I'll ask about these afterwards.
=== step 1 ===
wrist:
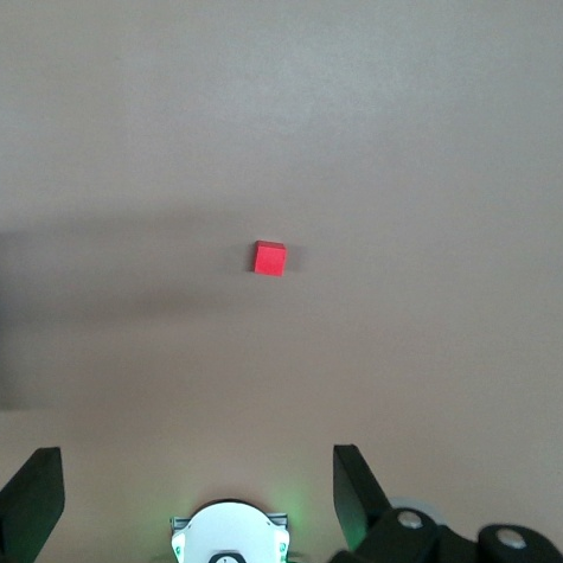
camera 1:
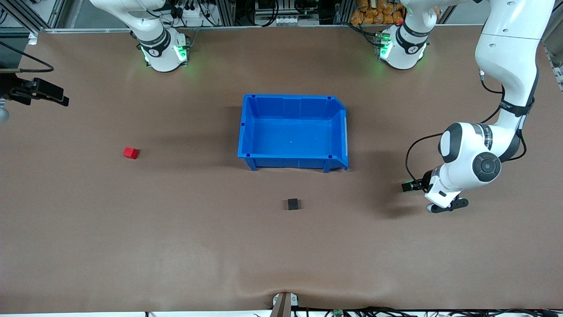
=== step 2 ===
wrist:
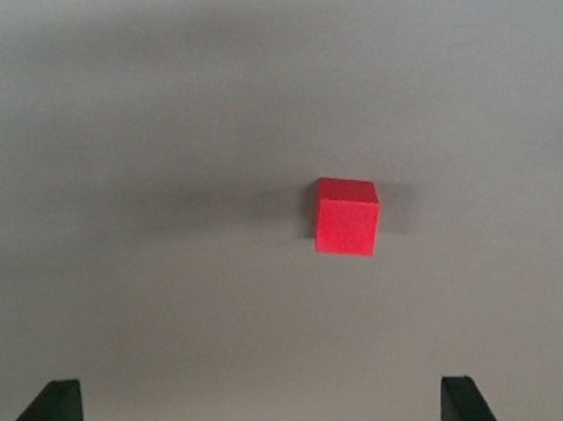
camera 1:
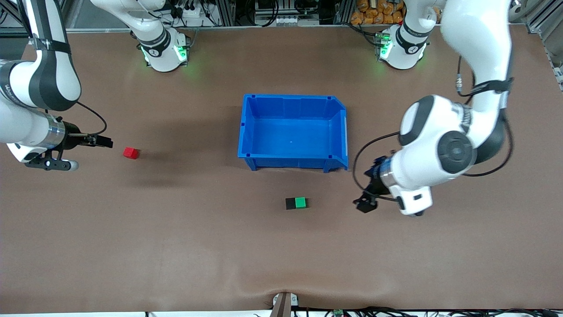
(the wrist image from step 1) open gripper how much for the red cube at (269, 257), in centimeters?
4.1

